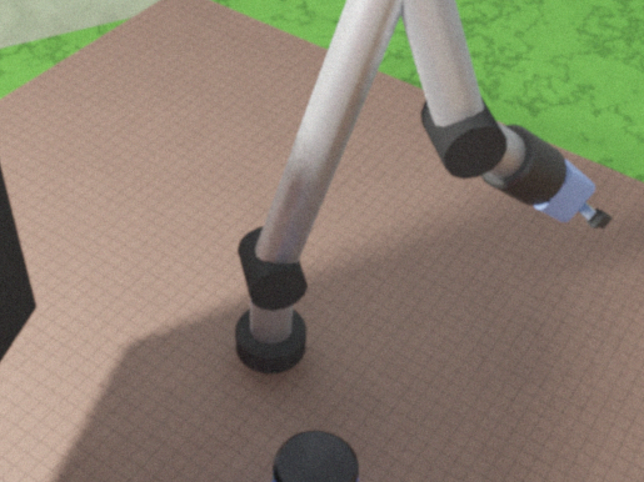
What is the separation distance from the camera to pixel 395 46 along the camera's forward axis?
113.86 inches

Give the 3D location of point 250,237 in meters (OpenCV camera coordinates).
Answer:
(-0.070, -0.003, 0.929)

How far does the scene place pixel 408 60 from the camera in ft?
9.327

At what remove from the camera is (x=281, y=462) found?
0.800 metres

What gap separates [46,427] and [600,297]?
25.02 inches

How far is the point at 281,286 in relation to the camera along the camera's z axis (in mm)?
910

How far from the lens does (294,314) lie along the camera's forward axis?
39.97 inches

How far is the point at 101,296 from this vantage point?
106.6 cm

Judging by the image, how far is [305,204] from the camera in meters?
0.852

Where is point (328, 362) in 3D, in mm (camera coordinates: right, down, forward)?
(7, 132, 1015)

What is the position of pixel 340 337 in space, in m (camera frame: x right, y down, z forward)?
(0.021, 0.108, 1.040)

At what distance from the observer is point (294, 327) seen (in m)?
1.002

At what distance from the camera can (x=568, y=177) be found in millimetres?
891
